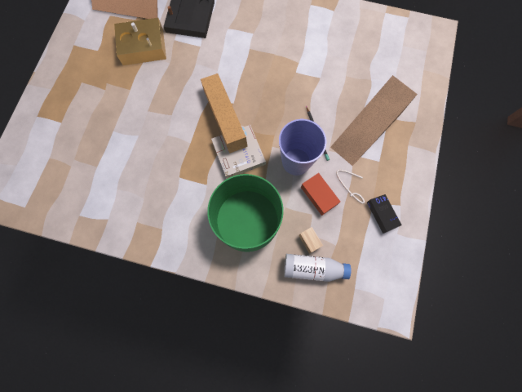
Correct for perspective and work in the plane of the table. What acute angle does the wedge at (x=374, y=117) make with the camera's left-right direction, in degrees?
46
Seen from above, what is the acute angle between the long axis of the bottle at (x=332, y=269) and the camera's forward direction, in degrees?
85
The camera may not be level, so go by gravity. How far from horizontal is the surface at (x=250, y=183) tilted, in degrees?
88
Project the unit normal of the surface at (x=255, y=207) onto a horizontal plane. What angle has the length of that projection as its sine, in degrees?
0
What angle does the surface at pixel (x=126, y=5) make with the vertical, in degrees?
46
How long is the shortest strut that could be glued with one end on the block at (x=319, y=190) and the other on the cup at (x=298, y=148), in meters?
0.02
